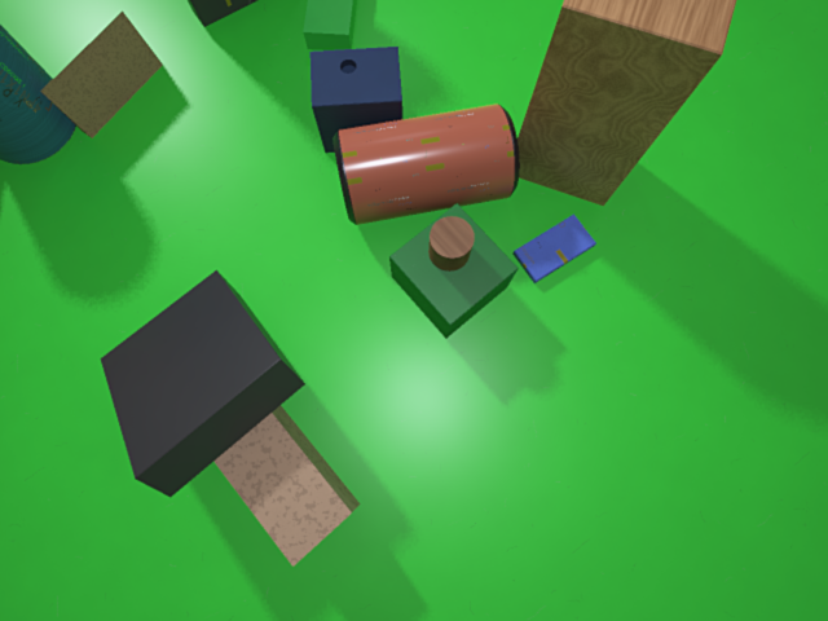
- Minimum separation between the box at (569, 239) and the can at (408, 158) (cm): 3.6
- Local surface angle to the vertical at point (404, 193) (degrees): 32
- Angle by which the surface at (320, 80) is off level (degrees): 0
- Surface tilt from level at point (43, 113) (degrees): 90
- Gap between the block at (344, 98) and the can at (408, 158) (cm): 0.4
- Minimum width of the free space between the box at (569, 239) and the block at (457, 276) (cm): 1.8
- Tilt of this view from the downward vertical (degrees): 15
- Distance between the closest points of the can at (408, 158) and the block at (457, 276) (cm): 0.5
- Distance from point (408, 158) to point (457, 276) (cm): 8.4
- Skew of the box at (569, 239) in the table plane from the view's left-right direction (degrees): 32
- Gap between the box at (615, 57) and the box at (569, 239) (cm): 1.8
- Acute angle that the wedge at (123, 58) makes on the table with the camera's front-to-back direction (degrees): 34
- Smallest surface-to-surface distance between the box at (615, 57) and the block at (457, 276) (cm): 6.3
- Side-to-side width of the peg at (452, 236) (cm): 2.8
